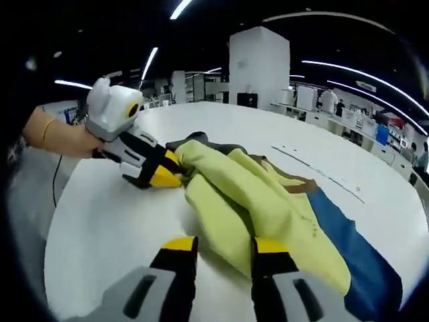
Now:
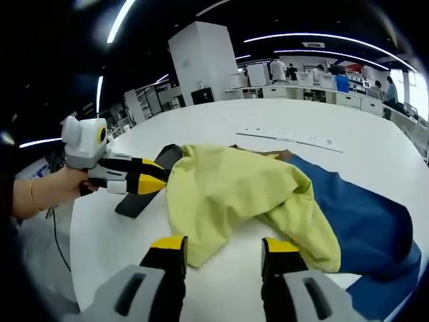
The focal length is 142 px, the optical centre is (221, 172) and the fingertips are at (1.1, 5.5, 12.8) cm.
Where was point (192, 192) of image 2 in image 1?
[207, 196]
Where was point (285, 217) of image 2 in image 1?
[299, 247]
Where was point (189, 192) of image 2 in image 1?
[203, 194]
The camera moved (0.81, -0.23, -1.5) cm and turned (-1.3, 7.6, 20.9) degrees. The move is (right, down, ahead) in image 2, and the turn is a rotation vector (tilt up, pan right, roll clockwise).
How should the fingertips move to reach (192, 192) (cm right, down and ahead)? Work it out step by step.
Same point in image 1: (207, 196)
Lens distortion: small
Corrected for the turn = (207, 196) rotated by (1.3, -7.6, -20.9) degrees = (197, 200)
Parallax in y = 200 − 192 = 8 px, too small to triangulate
Depth ≈ 19.9 cm
Right of the camera ≈ -4.1 cm
Down from the camera ≈ 3.0 cm
From the fingertips = (right, down, depth) − fingertips = (-4.1, 3.0, 19.9) − (1.1, 5.5, 12.8) = (-5.2, -2.5, 7.1) cm
Would closing now pinch that exact spot? no
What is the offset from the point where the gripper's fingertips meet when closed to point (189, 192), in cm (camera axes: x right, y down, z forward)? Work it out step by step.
Same point in image 1: (203, 194)
Lens distortion: small
Corrected for the turn = (203, 194) rotated by (1.3, -7.6, -20.9) degrees = (193, 200)
Parallax in y = 200 − 192 = 8 px, too small to triangulate
Depth ≈ 20.1 cm
Right of the camera = (x − centre x) × depth ÷ focal length = (189 − 221) × 20.1 ÷ 142 = -4.5 cm
Down from the camera = (y − centre y) × depth ÷ focal length = (192 − 172) × 20.1 ÷ 142 = 2.8 cm
From the fingertips = (right, down, depth) − fingertips = (-4.5, 2.8, 20.1) − (1.1, 5.5, 12.8) = (-5.6, -2.7, 7.3) cm
Would closing now pinch that exact spot? no
